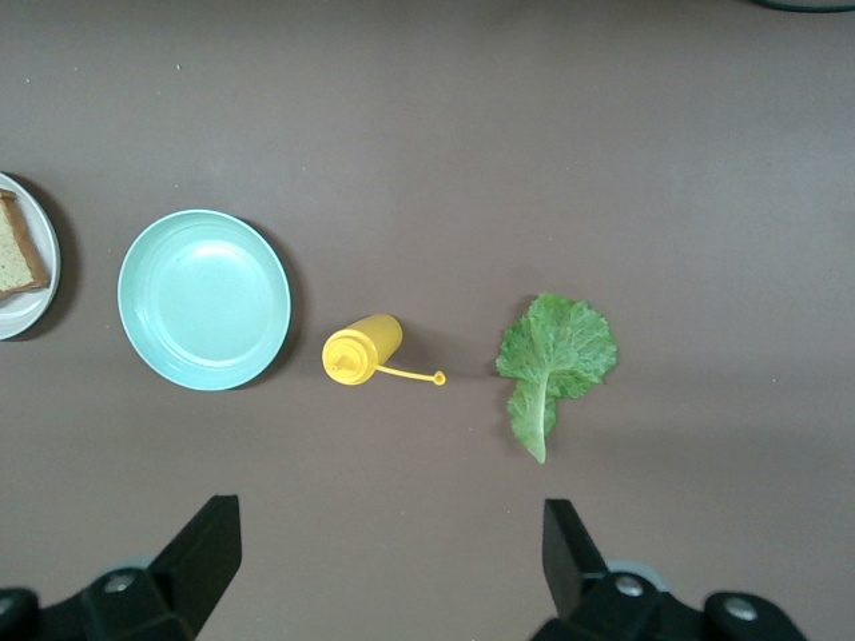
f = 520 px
Operator: Distance, please: fingertips to the lettuce leaf located at 559,350. Use centimetres.
Robot: 40.1 cm.
Operator: how far left-right is the yellow squeeze bottle located at 357,353 relative to the hand
Use centimetres.
Robot: Left 4.7 cm.
Operator: Let me know the depth of the yellow squeeze bottle located at 357,353. Use centimetres.
Robot: 42.2 cm.
